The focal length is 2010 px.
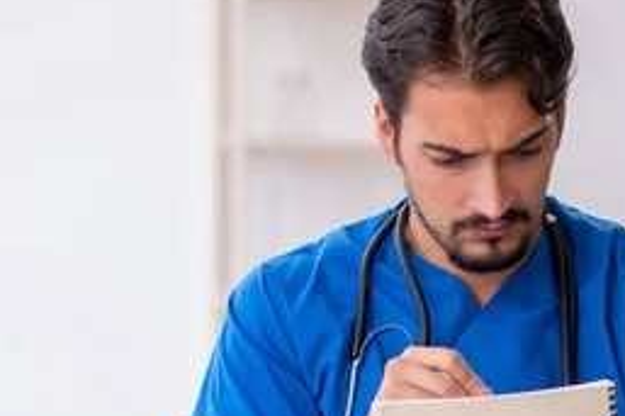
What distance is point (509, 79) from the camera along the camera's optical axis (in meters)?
2.08

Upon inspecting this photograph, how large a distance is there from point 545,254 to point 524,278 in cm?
4

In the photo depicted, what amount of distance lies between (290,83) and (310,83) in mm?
61

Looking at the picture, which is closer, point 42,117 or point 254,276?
point 254,276

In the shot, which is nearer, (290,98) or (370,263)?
(370,263)

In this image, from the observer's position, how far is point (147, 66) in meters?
5.17

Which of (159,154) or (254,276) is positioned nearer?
(254,276)

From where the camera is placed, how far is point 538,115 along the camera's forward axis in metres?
2.10

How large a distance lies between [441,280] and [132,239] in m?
2.98

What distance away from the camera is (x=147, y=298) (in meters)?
5.14

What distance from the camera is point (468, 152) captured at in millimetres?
2088

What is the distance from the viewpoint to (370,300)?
2.23m

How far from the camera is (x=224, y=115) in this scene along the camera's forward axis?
4904 mm

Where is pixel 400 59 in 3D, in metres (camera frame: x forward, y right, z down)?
(2.14, 0.09, -0.16)

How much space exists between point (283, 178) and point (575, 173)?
0.76 metres

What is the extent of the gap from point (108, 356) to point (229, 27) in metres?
0.91

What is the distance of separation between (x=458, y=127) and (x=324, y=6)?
301 cm

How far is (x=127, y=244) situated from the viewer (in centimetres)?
514

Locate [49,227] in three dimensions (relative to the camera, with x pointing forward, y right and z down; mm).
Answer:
(5138, -670, 50)

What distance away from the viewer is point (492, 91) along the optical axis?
6.84 ft

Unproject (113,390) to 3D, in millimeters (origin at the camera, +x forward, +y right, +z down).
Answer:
(5118, -509, 465)
